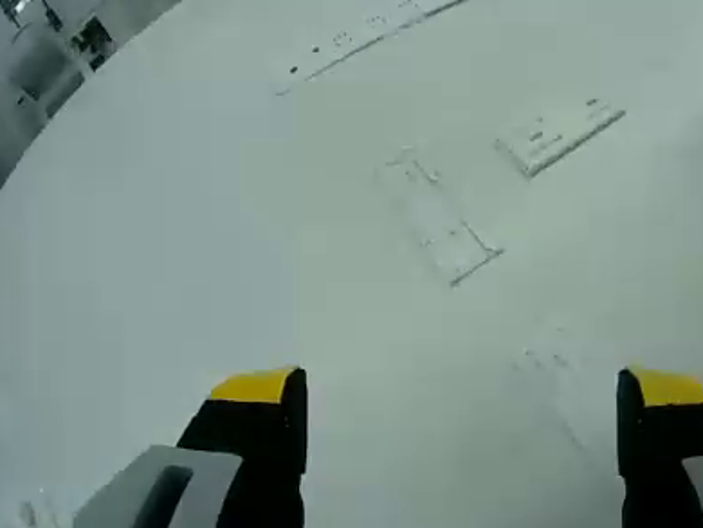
Between pixel (610,173) and pixel (246,170), the greater distance from the camera belongs to pixel (246,170).
Between pixel (642,307) and pixel (280,81), the greater distance from the camera belongs to pixel (280,81).
Between pixel (657,254) and pixel (139,195), the greater distance from the camera belongs to pixel (139,195).
In camera coordinates, pixel (538,341) has a depth of 19.9 cm.
